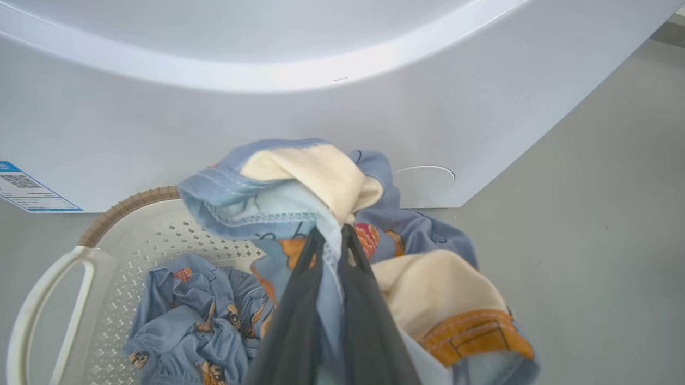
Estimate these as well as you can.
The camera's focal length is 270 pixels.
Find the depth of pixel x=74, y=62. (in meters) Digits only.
0.148
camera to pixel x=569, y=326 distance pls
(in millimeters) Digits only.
356
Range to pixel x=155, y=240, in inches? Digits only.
9.7
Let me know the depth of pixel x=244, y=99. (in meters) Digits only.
0.189
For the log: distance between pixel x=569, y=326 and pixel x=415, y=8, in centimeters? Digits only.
44.1
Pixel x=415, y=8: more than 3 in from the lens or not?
yes
